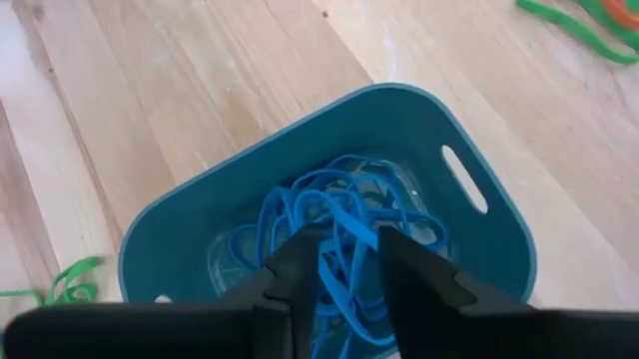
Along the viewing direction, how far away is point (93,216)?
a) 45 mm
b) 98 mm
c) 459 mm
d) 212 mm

d

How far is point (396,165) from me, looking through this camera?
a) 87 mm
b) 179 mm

b

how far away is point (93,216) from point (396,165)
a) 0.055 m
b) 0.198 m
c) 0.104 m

b

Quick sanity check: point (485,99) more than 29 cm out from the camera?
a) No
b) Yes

a

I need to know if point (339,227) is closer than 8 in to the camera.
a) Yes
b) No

a

